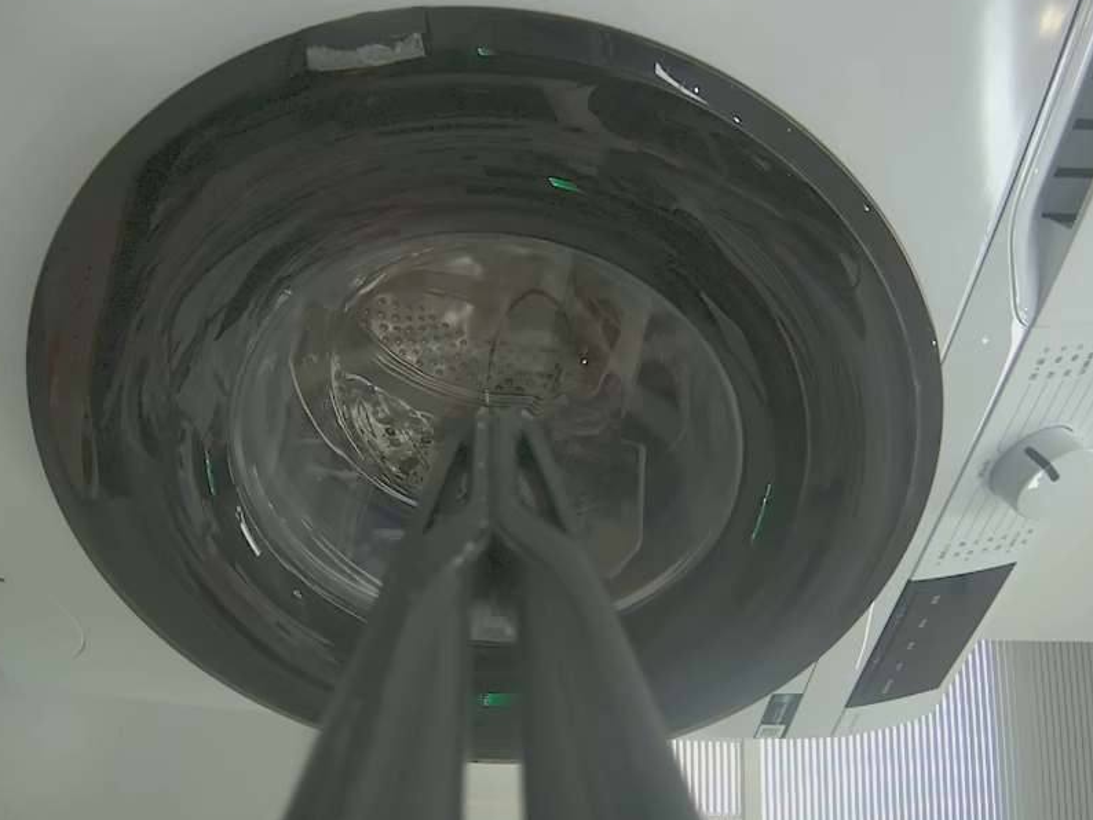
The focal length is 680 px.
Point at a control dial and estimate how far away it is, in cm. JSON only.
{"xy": [1045, 464], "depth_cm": 39.9}
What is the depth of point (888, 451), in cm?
34.2
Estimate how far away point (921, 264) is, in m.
0.336
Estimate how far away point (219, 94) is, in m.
0.294
